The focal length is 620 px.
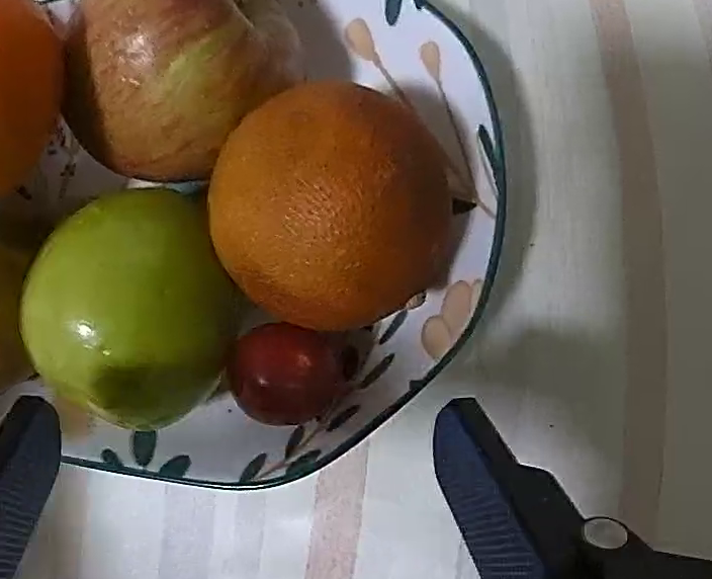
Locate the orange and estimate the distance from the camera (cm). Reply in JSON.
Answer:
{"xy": [330, 203], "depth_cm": 12.0}

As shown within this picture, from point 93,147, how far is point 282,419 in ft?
0.27

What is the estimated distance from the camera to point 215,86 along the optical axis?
5.31 inches

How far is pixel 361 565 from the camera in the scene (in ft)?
0.52

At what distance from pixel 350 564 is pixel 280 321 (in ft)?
0.23

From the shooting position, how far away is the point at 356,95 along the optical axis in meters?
0.13

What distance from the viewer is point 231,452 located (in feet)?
0.49

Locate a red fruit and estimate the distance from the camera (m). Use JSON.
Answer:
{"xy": [284, 373], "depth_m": 0.140}

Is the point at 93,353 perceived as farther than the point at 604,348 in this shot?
No

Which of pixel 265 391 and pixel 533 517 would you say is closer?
pixel 533 517

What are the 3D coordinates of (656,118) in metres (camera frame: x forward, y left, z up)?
(0.171, -0.094, 0.049)

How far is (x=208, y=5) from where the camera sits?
5.19 inches

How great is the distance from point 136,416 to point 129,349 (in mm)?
18

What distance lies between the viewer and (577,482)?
0.505ft

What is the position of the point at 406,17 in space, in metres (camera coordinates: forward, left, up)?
(0.164, -0.016, 0.076)

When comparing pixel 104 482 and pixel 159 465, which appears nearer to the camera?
pixel 159 465

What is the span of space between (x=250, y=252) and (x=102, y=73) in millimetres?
57

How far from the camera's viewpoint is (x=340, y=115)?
12.3 cm

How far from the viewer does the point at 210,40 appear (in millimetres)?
132

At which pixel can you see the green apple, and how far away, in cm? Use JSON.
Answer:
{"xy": [127, 310], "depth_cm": 12.7}

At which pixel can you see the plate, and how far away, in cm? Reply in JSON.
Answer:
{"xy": [486, 122], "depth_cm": 15.0}
